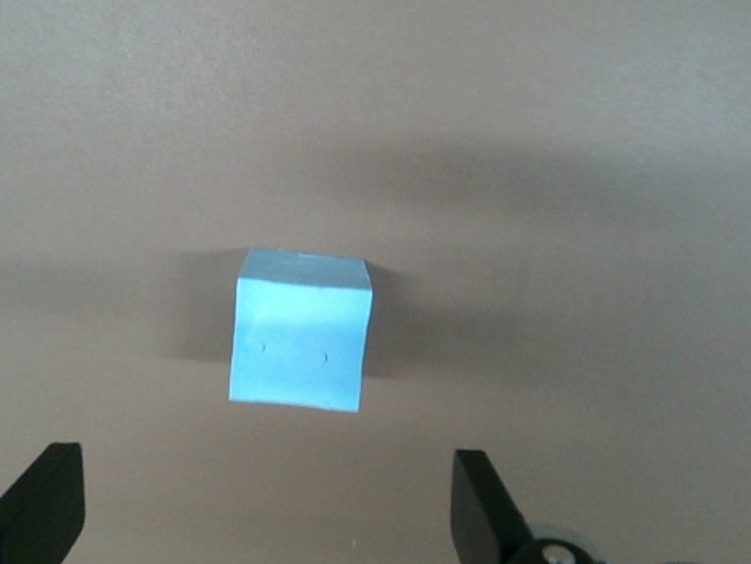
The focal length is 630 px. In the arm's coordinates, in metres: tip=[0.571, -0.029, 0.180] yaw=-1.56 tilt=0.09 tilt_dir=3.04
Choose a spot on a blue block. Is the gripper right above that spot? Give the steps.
Blue block: pixel (305, 305)
Where the gripper would land: (288, 334)
Error right in the picture ≈ 0.008 m
Error up in the picture ≈ 0.014 m
Picture right, in the arm's axes = (cos(yaw), sin(yaw)) = (cos(-1.56), sin(-1.56)) = (0.011, -1.000)
Picture up, in the arm's axes = (-sin(yaw), cos(yaw)) = (1.000, 0.011)
Move = error right × picture right + error up × picture up = 0.008 × (0.011, -1.000) + 0.014 × (1.000, 0.011) = (0.014, -0.008) m
New position = tip + move = (0.571, -0.029) + (0.014, -0.008) = (0.585, -0.037) m
Length of the move = √(0.014² + (-0.008)²) = 0.016 m
Lined up (within 0.02 m)? 0.016 < 0.02, so yes
